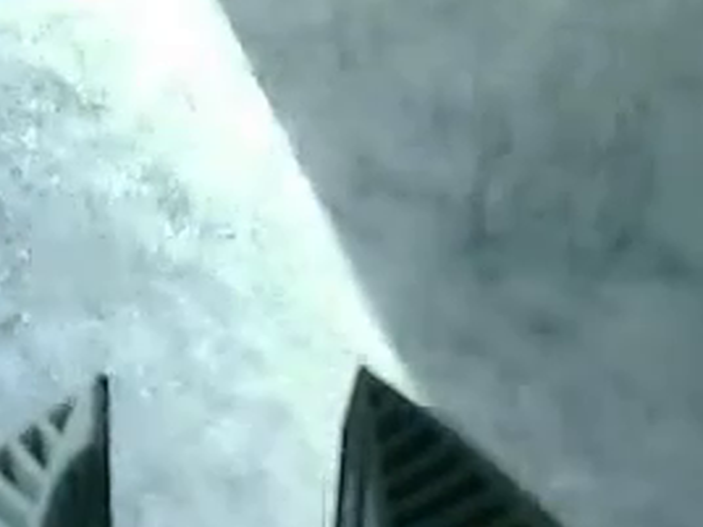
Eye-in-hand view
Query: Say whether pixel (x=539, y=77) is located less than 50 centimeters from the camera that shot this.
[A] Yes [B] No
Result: A
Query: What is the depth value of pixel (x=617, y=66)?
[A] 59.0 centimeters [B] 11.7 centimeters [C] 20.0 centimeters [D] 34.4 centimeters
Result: C
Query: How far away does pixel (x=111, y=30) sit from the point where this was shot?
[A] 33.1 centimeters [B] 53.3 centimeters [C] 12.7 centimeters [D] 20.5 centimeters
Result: D
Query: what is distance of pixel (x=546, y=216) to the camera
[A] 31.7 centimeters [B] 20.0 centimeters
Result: B
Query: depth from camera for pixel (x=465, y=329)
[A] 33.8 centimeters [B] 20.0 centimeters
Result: B
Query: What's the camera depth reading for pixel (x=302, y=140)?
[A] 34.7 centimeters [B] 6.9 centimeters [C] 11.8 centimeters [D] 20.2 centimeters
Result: D
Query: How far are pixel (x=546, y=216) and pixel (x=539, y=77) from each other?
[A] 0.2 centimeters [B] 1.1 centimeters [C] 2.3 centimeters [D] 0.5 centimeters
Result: C
